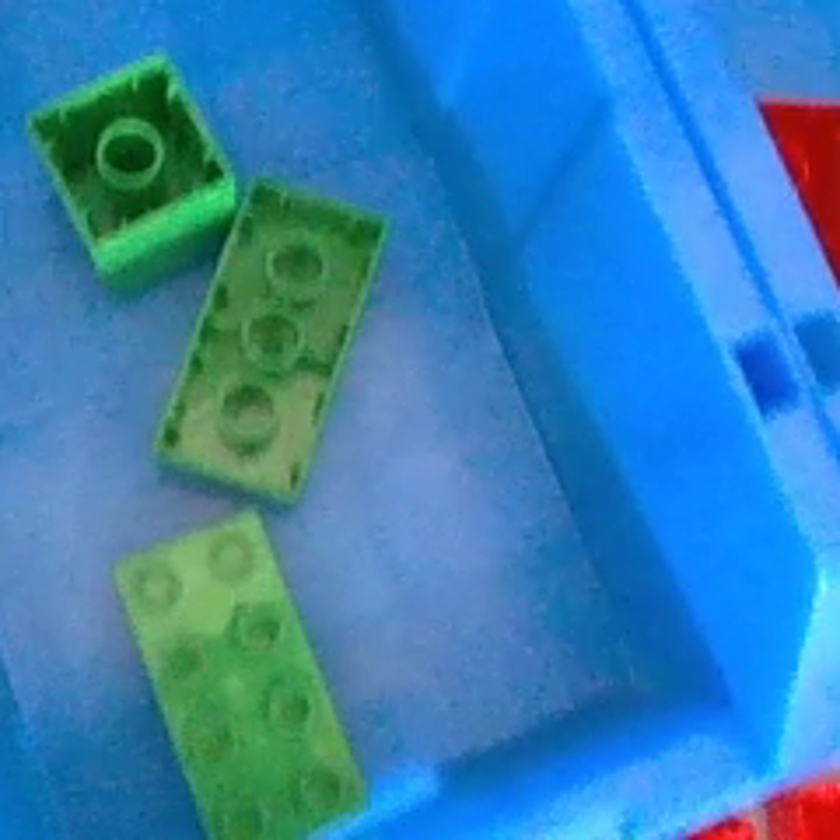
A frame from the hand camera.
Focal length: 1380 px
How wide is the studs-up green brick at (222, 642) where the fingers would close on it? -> about 1.2 inches
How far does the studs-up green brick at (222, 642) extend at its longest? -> about 2.4 inches
